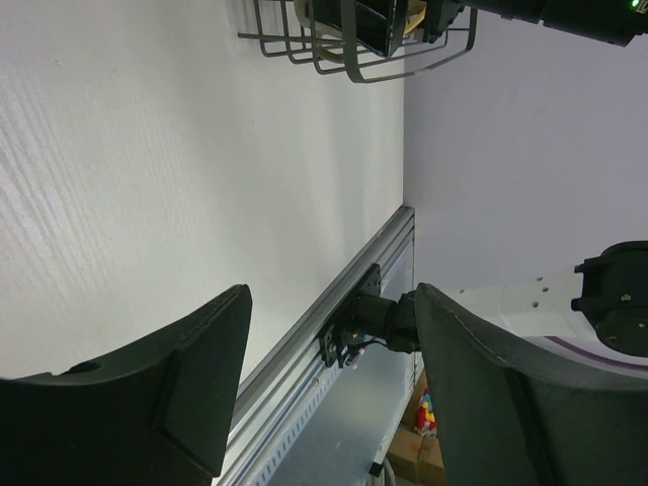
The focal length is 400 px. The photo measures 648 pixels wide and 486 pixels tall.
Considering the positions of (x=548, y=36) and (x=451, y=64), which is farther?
(x=451, y=64)

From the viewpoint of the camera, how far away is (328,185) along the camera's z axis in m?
0.50

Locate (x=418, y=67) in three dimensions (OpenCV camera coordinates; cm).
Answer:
(16.1, -31.7, 70.7)

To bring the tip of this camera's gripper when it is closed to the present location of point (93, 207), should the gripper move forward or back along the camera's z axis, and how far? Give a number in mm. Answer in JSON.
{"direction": "forward", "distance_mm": 90}

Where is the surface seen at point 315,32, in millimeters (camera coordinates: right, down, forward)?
(-10, -156, 290)

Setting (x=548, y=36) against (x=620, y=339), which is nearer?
(x=620, y=339)

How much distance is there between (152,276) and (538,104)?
645 millimetres

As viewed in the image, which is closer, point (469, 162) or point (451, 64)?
point (451, 64)

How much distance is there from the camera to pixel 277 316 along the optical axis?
1.483ft

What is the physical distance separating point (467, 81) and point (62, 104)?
0.64m

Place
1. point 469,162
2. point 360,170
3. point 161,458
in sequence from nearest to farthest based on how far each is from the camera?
point 161,458
point 360,170
point 469,162

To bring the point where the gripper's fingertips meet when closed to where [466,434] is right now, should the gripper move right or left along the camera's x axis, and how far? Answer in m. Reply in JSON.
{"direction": "right", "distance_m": 0.031}

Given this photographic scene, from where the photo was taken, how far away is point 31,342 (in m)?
0.22

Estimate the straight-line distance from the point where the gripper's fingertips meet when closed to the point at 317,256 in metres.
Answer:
0.36

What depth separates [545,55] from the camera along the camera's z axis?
61.1 cm

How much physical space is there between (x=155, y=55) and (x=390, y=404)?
922 millimetres

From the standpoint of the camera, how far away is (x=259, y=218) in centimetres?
38.8

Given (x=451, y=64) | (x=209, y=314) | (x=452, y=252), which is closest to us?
(x=209, y=314)

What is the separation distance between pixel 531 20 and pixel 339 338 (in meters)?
0.46

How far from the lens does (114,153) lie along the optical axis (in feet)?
0.81

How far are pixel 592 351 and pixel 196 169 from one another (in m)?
0.67

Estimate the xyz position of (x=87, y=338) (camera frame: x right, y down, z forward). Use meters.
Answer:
(-0.155, 0.061, 0.251)

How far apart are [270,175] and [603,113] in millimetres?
548

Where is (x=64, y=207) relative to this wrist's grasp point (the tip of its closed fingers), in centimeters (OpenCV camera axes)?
(-15.3, -4.0, 7.5)

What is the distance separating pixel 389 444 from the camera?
1031mm

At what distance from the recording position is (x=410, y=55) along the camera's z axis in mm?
678

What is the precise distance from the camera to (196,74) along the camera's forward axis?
28.9cm
